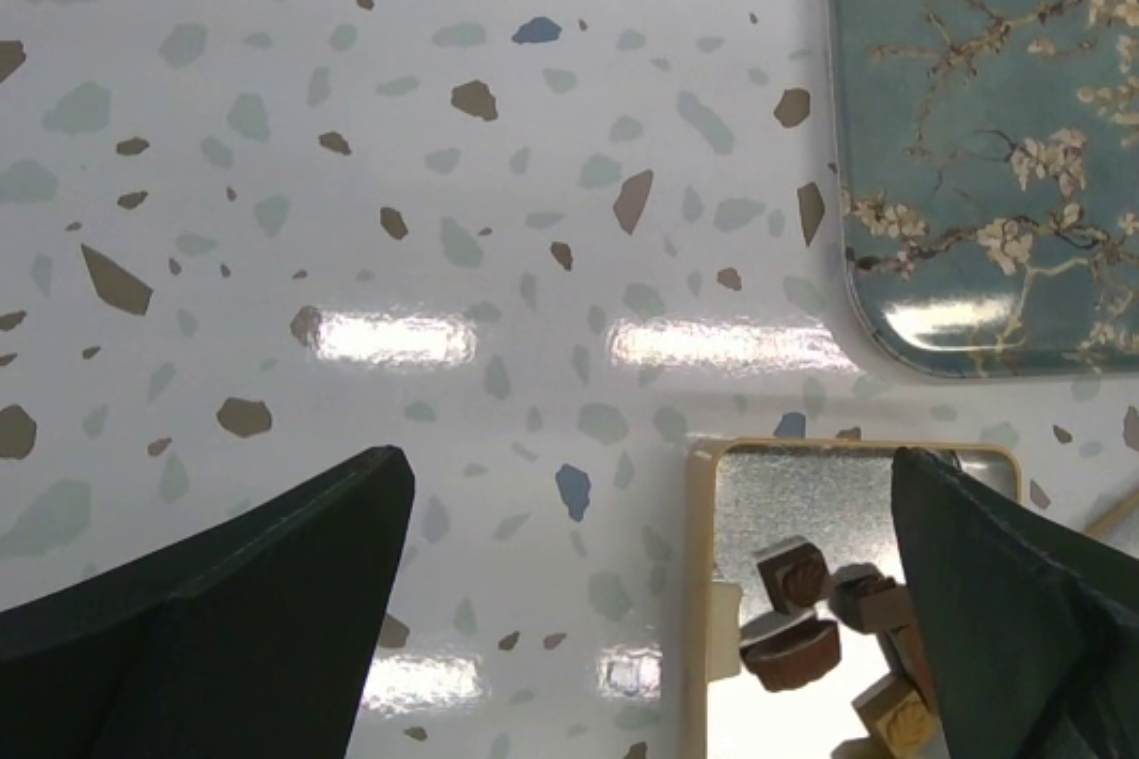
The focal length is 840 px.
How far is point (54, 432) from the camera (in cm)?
28.9
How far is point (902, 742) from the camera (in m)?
0.310
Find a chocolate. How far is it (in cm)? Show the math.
Position in the image: (796, 655)
Opposite edges: (754, 675), (838, 637)
Size in the image = √((838 - 754)² + (675 - 637)²) = 92 px
True size ≈ 3.4 cm
Depth = focal length × true size / size in the image = 840 × 3.4 / 92 = 31.0 cm
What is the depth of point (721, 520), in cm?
32.4
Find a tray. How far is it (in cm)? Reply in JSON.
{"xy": [1099, 120], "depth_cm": 36.8}
